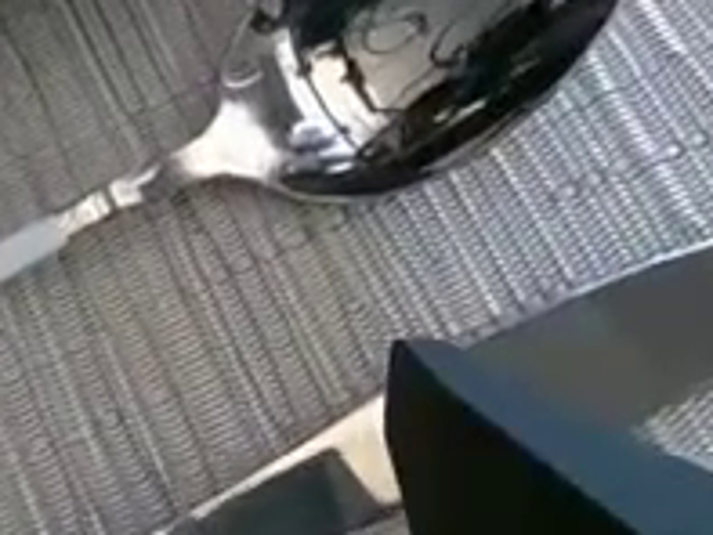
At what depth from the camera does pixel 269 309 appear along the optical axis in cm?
18.7

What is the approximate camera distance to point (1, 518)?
0.177m

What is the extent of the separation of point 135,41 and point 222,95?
0.018m

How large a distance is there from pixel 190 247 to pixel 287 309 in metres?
0.018

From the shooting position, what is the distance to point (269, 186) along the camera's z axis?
0.189 m

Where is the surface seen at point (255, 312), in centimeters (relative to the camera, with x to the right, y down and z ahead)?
(-1.6, 0.7, 18.6)

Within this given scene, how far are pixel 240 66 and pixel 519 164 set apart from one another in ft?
0.151

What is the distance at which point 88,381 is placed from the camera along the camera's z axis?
0.182 meters

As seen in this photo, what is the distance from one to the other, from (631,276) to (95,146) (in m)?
0.084

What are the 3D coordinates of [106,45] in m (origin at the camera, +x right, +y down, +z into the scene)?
(-0.042, -0.037, 0.193)

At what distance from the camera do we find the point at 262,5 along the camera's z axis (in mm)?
192

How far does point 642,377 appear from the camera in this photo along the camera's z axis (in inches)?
7.41

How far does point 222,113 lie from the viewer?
190 mm

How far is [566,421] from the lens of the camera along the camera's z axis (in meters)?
0.093

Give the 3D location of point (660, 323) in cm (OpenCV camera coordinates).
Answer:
(4.3, 0.8, 19.0)

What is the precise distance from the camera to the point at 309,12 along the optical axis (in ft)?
0.628

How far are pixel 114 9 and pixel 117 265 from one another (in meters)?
0.045

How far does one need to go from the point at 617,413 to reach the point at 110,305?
7.6 centimetres
